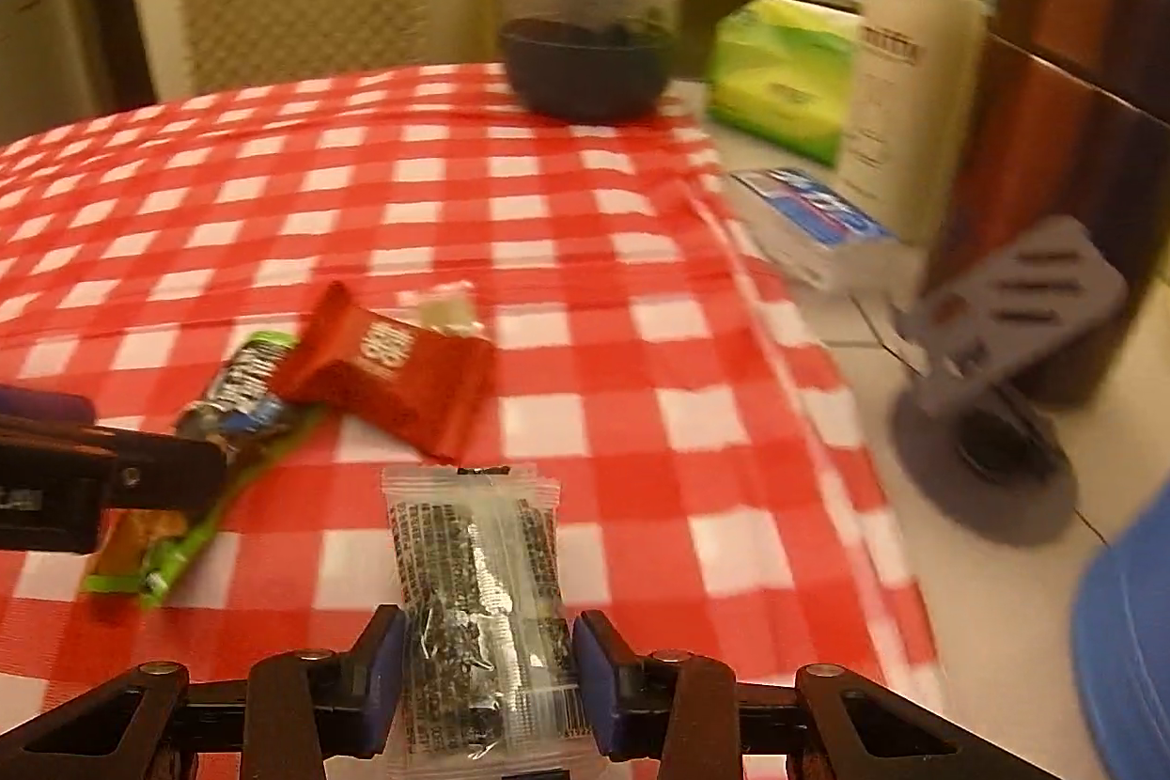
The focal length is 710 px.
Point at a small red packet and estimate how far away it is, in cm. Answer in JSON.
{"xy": [421, 385], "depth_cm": 22.7}
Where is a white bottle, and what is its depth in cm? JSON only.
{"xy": [922, 33], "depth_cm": 24.9}
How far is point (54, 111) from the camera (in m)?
2.381
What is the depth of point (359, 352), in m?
0.223
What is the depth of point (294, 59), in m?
1.020
